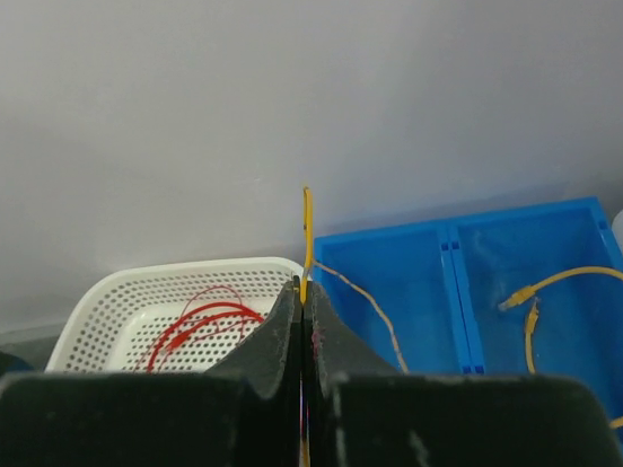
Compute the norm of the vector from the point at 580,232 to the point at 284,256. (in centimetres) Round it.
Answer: around 35 cm
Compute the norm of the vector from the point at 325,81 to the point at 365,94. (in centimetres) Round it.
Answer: around 4 cm
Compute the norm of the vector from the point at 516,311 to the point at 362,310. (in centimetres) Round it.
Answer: around 18 cm
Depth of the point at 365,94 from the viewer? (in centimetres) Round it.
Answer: around 40 cm
